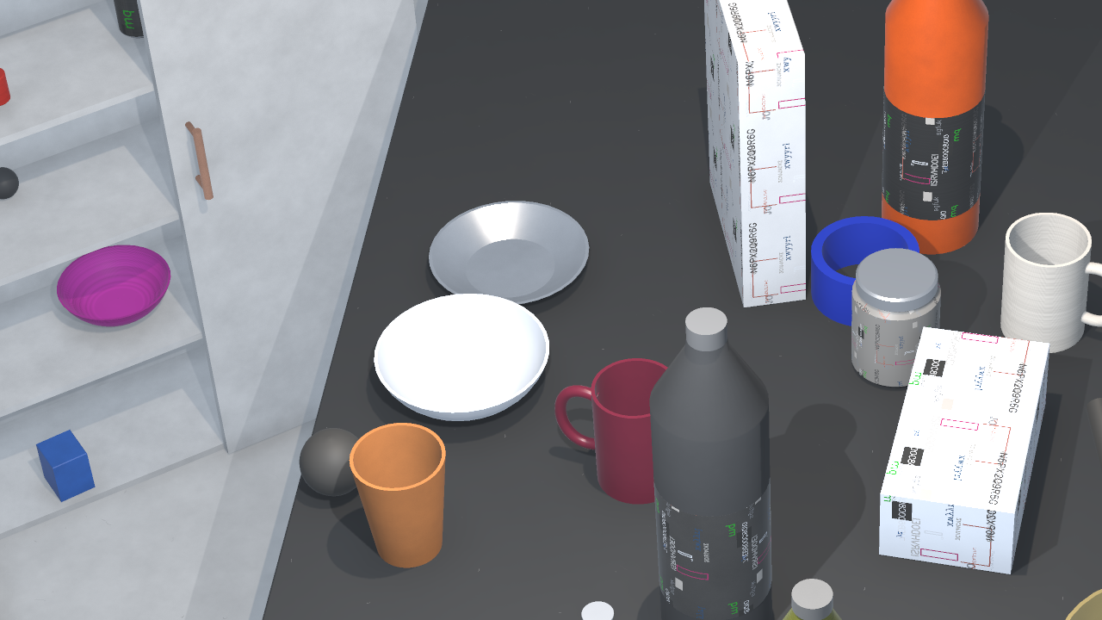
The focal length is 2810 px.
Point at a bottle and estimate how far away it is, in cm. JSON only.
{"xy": [712, 480], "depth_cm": 206.8}
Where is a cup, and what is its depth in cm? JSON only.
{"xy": [402, 491], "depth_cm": 221.2}
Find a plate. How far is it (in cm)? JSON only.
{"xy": [509, 251], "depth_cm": 256.9}
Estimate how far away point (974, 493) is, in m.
2.210
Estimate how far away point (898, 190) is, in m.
2.505
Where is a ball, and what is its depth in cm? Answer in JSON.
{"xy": [328, 461], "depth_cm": 231.5}
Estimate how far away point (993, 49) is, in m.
2.758
